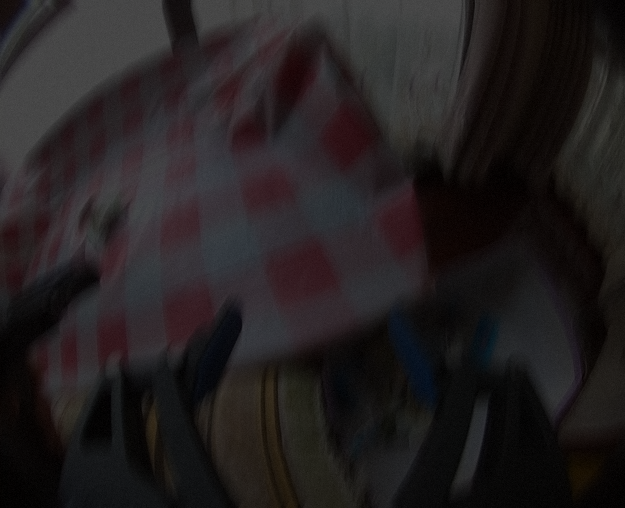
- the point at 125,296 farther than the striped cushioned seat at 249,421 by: 80 millimetres.
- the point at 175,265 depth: 221 millimetres.
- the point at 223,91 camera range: 330 millimetres.
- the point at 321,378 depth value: 187 millimetres.
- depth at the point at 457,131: 818 millimetres.
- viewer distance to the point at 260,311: 193 millimetres.
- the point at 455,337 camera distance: 275 millimetres.
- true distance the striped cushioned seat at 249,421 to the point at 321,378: 80 millimetres.
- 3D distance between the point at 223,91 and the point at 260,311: 364 millimetres.
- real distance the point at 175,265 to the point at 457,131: 1078 millimetres.
